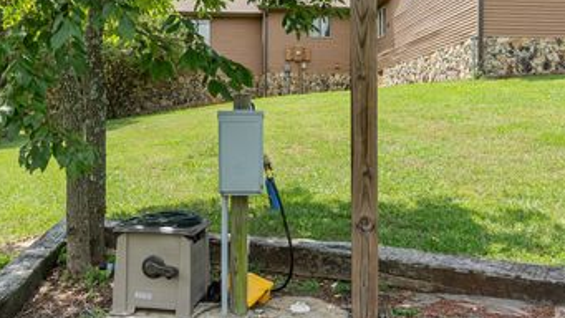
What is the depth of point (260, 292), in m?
3.148
